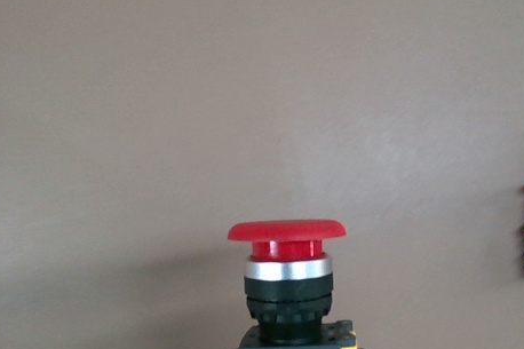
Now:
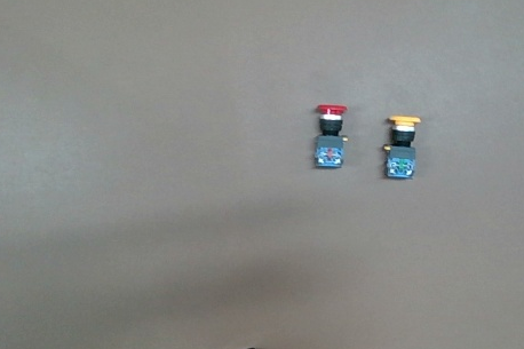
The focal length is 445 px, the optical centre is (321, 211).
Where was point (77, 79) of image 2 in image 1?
[16, 143]
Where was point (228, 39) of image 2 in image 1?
[272, 72]
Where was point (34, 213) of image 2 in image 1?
out of view
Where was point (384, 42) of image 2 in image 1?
[512, 73]
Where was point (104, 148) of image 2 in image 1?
[64, 256]
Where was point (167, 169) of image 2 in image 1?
[174, 287]
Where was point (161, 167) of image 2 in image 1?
[164, 283]
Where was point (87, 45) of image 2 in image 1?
[36, 87]
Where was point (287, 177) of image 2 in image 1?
[375, 287]
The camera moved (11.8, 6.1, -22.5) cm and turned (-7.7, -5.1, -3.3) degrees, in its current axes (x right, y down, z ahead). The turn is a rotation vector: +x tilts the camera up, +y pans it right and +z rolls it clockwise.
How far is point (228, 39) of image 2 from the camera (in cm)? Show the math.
In image 1: (272, 72)
Lens distortion: small
Without the rotation = (272, 72) rotated by (7.7, 5.1, 3.3) degrees = (321, 2)
Shift in x = 321 - 228 = 93 px
Pixels from centre = 321 - 321 = 0 px
Depth = (focal length · move right - pixels from centre · move ahead) / shift = (445 · 11.8 - 0 · (-22.5)) / 93 = (5251 - 0) / 93 = 5251 / 93 = 56.5 cm
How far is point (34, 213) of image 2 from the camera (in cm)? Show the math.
In image 1: out of view, so can't triangulate
Depth ≈ 59.4 cm
